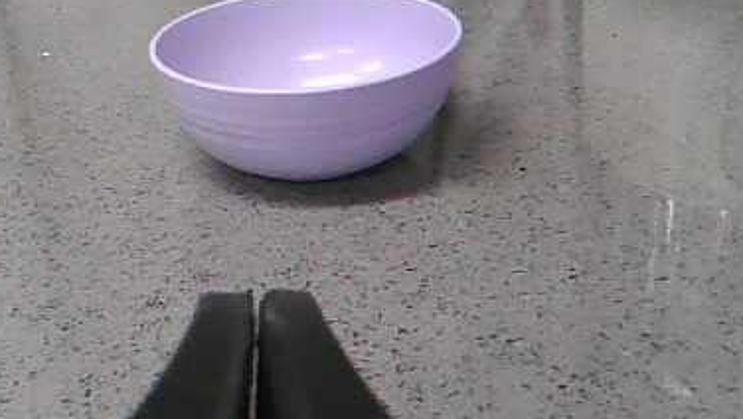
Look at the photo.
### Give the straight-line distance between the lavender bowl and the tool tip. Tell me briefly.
The lavender bowl is 0.249 m away.

